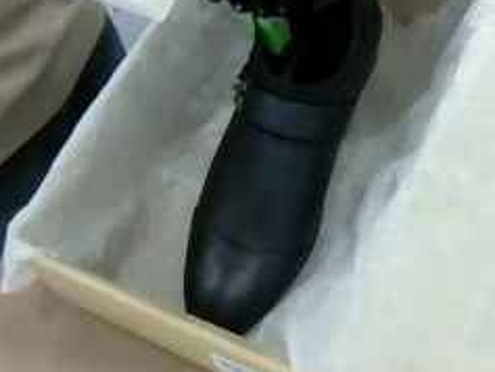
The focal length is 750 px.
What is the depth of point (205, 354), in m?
0.443
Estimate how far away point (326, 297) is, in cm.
41.3
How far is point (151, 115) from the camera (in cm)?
51.2
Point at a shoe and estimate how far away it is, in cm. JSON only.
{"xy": [266, 187], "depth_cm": 46.1}
